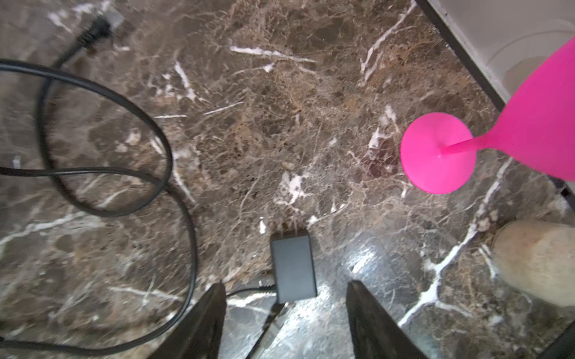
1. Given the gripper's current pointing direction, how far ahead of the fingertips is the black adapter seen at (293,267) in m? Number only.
0.058
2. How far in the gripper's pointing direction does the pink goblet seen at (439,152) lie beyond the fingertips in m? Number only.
0.121
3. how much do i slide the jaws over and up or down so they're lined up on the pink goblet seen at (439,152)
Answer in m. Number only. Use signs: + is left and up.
[-0.149, 0.020]
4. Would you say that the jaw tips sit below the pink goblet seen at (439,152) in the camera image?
yes
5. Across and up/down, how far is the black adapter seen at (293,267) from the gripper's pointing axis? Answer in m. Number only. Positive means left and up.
[-0.007, -0.052]
